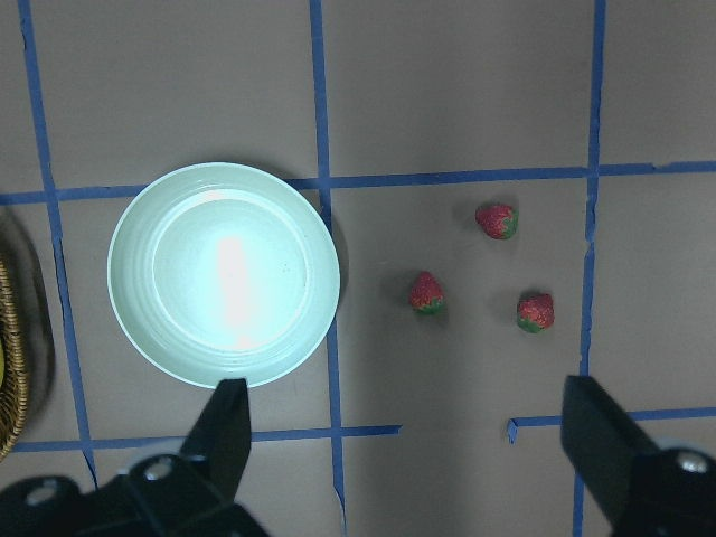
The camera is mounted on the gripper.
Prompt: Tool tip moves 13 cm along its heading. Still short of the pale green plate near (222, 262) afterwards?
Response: yes

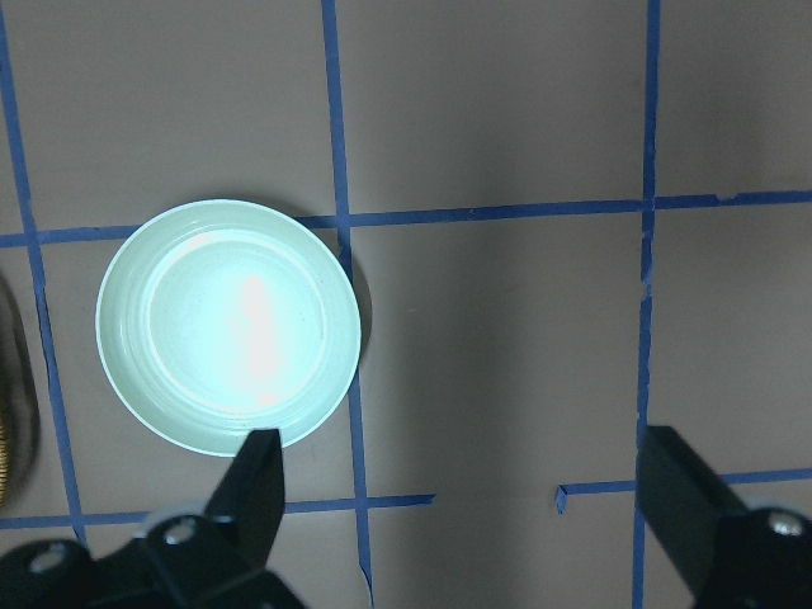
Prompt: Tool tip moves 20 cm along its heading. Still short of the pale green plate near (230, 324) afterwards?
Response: yes

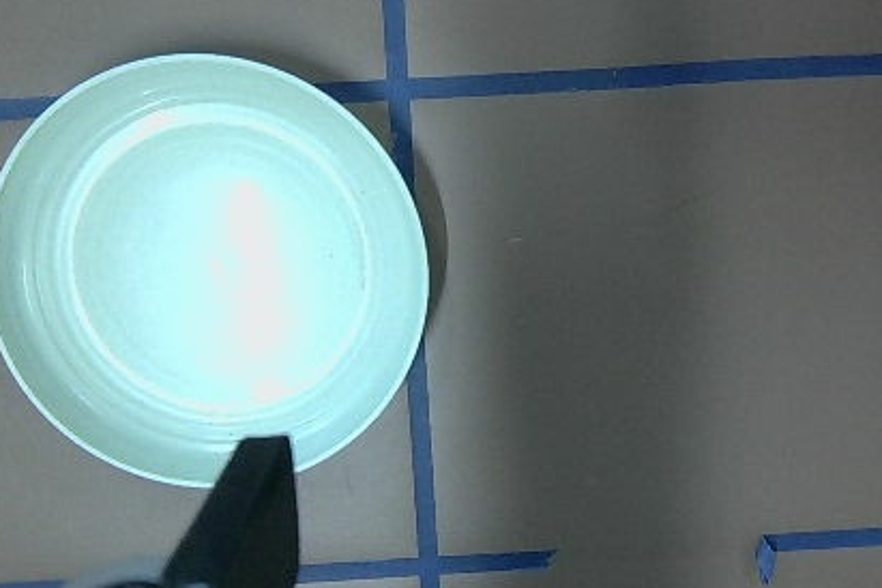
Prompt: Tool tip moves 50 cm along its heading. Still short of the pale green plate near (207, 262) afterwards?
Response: no

